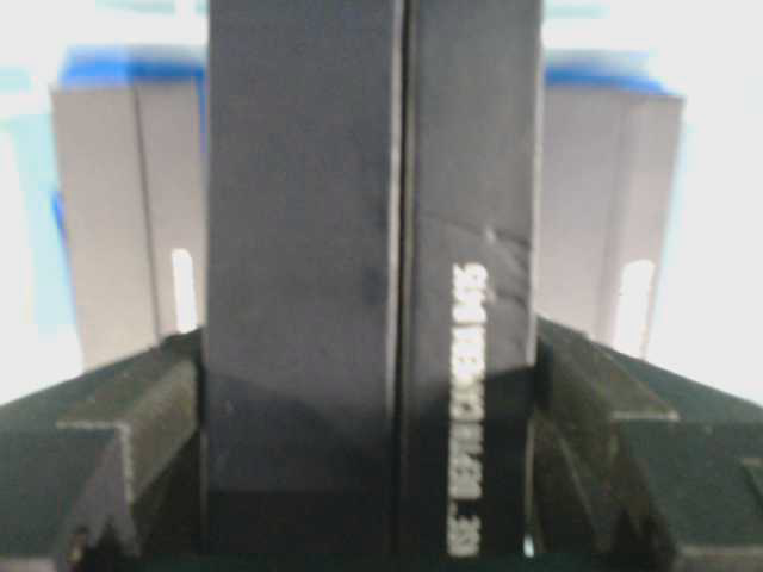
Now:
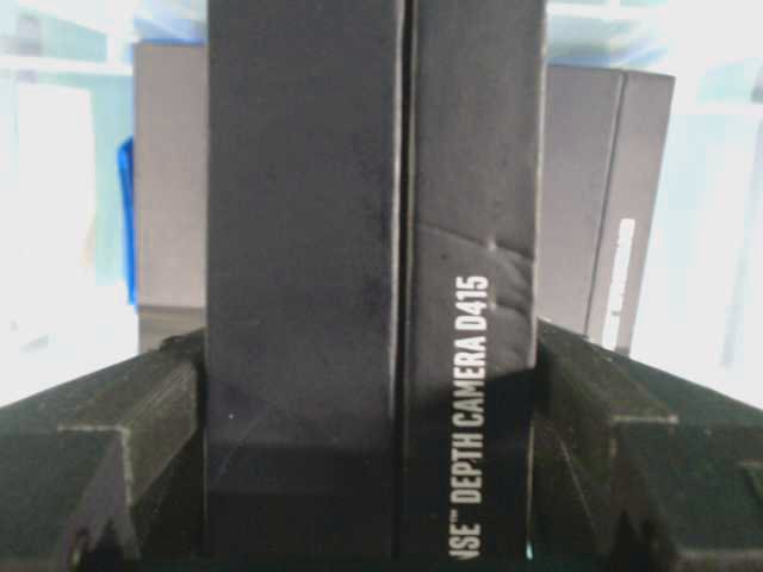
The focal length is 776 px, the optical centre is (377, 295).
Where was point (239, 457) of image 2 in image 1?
moved
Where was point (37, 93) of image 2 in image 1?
out of view
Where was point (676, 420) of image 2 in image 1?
on the gripper
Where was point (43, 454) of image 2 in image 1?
on the gripper
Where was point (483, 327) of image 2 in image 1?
moved
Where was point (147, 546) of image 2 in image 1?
on the gripper
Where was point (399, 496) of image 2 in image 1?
moved
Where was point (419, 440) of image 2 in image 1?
moved
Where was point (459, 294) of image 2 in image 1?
moved
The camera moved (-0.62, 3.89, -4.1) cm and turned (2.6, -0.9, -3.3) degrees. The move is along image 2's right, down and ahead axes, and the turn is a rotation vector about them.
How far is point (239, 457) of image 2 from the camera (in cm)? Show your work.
In image 1: it moved, so can't triangulate
Depth by eye ≈ 12.7 cm
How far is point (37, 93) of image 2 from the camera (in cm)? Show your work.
In image 1: out of view, so can't triangulate
Depth by eye ≈ 31.3 cm
